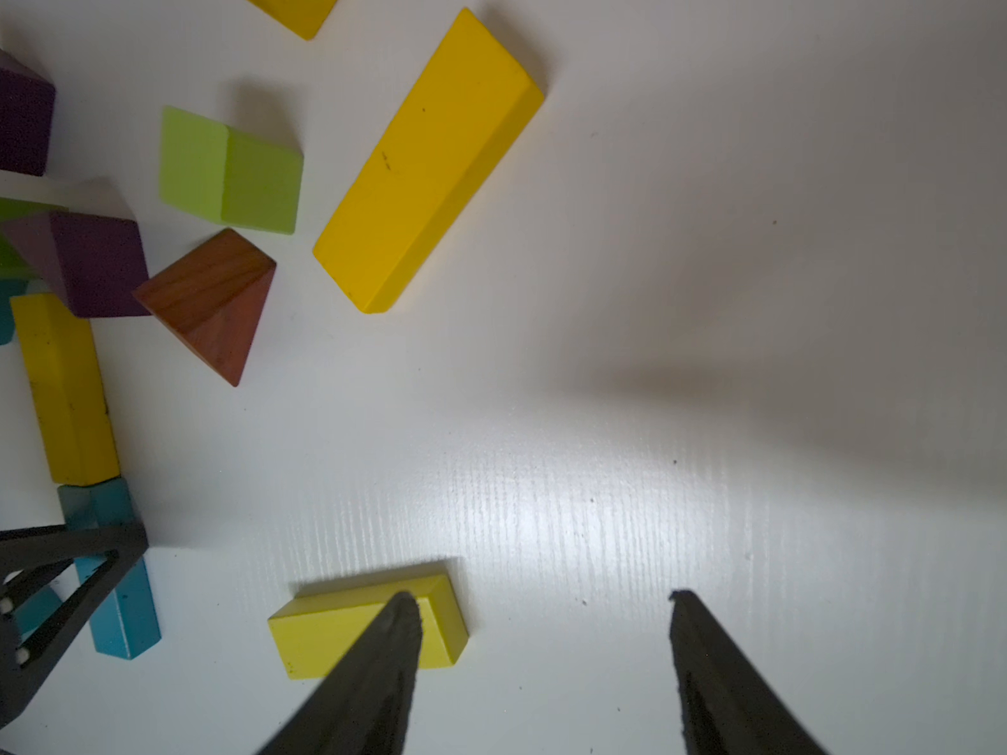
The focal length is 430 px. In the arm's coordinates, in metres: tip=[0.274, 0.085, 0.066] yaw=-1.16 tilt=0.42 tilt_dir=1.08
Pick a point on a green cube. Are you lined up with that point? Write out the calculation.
Green cube: pixel (227, 176)
Going straight down, the gripper lands at: (587, 502)
Gap right in the image ~ -0.117 m
Gap up in the image ~ 0.104 m
Image right, in the arm's axes = (cos(yaw), sin(yaw)) = (cos(-1.16), sin(-1.16)) = (0.399, -0.917)
Image up, in the arm's axes = (-sin(yaw), cos(yaw)) = (0.917, 0.399)
Move = gap right * image right + gap up * image up = -0.117 * (0.399, -0.917) + 0.104 * (0.917, 0.399) = (0.049, 0.149) m
New position = tip + move = (0.274, 0.085) + (0.049, 0.149) = (0.323, 0.234) m
Distance to move = sqrt(0.049**2 + 0.149**2) = 0.157 m
Lined up (within 0.02 m)? 0.157 >= 0.02, so no
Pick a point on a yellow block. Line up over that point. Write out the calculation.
Yellow block: pixel (474, 99)
Going straight down, the gripper lands at: (587, 502)
Gap right in the image ~ -0.033 m
Gap up in the image ~ 0.121 m
Image right, in the arm's axes = (cos(yaw), sin(yaw)) = (cos(-1.16), sin(-1.16)) = (0.399, -0.917)
Image up, in the arm's axes = (-sin(yaw), cos(yaw)) = (0.917, 0.399)
Move = gap right * image right + gap up * image up = -0.033 * (0.399, -0.917) + 0.121 * (0.917, 0.399) = (0.098, 0.079) m
New position = tip + move = (0.274, 0.085) + (0.098, 0.079) = (0.372, 0.164) m
Distance to move = sqrt(0.098**2 + 0.079**2) = 0.126 m
Already lined up (within 0.02 m)? 0.126 >= 0.02, so no
